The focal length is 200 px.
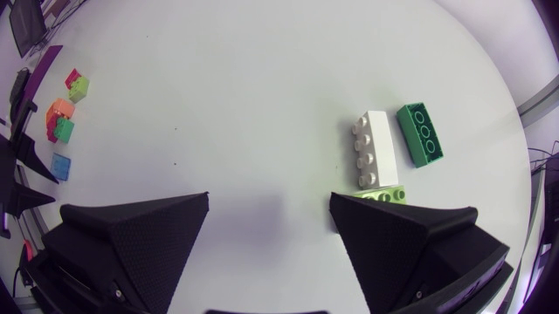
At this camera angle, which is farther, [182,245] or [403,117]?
[403,117]

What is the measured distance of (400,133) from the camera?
0.585 ft

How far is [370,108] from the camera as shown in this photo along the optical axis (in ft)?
0.610

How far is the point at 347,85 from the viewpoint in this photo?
0.634 feet

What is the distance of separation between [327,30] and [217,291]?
0.312m

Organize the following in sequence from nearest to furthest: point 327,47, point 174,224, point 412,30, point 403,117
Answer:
point 174,224 → point 403,117 → point 327,47 → point 412,30

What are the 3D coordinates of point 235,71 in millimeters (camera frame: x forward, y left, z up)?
(197, 39, 80)

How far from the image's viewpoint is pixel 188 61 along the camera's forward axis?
0.203 metres

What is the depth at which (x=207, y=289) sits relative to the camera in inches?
5.29

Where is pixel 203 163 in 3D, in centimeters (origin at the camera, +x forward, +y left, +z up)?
(16.8, 6.0, -1.5)

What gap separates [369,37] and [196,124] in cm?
24.4

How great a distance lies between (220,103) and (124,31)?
270 mm

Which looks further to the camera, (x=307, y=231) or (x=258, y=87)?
(x=258, y=87)

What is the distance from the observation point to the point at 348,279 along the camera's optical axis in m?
0.138

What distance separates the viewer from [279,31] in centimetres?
21.6

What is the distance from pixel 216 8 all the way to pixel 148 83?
0.498 ft

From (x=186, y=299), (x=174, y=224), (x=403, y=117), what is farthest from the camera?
(x=403, y=117)

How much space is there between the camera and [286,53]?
0.672 feet

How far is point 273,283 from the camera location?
0.452 ft

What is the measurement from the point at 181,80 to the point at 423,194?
0.942 ft

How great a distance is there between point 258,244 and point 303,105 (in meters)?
0.131

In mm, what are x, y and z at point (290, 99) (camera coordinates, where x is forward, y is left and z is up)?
(187, -17, 45)

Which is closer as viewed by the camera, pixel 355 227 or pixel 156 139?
pixel 355 227
